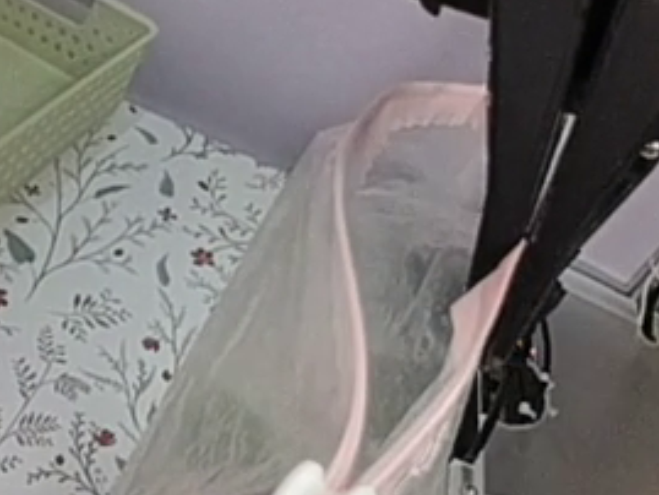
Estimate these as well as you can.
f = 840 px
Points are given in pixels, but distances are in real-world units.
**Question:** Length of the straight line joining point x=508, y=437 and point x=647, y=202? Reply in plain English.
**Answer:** Roughly 12.5 in.

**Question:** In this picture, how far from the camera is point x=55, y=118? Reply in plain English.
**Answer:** Roughly 21.6 in.

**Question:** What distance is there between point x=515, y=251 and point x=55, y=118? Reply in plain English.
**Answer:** approx 18.1 in

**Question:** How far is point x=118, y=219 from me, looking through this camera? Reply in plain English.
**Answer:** It's 23.3 in away.

